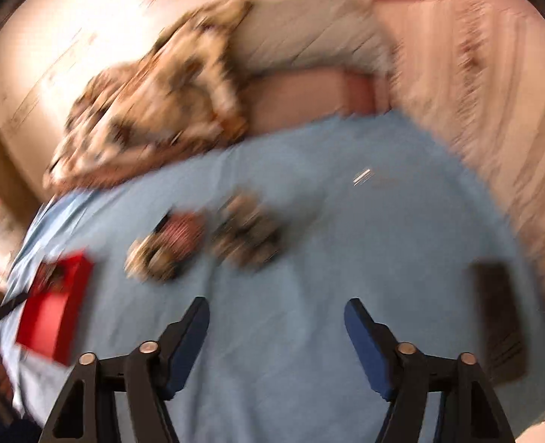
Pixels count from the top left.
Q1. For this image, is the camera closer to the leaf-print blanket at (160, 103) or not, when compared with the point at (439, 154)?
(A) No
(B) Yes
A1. (A)

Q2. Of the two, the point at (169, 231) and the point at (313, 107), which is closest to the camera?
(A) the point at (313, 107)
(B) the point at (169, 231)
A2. (B)

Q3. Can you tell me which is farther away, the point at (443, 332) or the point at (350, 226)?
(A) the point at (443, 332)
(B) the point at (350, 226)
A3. (B)

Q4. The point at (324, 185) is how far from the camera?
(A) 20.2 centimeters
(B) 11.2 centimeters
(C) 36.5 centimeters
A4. (C)

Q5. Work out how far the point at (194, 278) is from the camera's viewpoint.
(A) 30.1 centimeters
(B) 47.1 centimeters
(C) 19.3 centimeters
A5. (A)

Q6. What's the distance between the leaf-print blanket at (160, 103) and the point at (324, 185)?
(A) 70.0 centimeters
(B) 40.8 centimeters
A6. (B)

